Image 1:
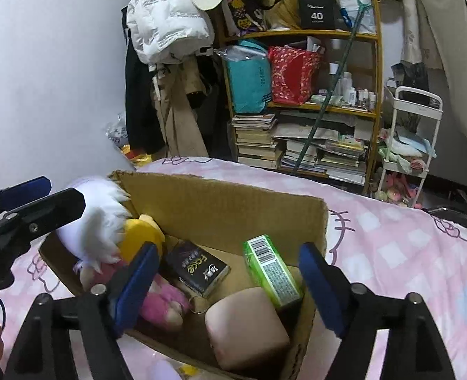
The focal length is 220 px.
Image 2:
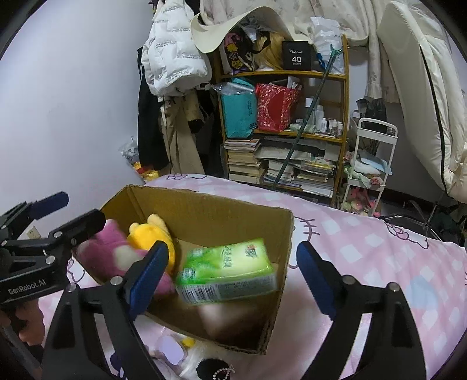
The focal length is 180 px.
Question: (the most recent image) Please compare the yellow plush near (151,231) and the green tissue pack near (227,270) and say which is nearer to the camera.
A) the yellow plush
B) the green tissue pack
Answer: B) the green tissue pack

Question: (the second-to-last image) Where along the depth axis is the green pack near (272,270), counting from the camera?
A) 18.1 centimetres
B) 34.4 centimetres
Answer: A) 18.1 centimetres

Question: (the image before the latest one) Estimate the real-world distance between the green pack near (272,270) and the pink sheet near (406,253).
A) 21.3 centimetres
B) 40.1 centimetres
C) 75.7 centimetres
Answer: A) 21.3 centimetres

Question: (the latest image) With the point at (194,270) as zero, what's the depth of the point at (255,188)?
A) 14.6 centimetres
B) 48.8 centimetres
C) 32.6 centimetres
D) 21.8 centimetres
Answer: C) 32.6 centimetres

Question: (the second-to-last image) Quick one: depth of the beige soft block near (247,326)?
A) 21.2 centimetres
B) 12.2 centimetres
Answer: B) 12.2 centimetres

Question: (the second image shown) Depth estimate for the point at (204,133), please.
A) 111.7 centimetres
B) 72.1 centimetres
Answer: A) 111.7 centimetres

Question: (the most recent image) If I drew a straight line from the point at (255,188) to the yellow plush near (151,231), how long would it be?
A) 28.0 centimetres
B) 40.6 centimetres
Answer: A) 28.0 centimetres

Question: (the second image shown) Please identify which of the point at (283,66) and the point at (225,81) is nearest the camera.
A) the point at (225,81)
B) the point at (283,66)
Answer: B) the point at (283,66)

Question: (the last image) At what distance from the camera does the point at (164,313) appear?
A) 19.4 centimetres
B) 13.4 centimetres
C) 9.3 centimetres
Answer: A) 19.4 centimetres

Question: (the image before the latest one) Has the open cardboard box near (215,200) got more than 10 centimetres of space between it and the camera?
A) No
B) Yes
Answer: B) Yes

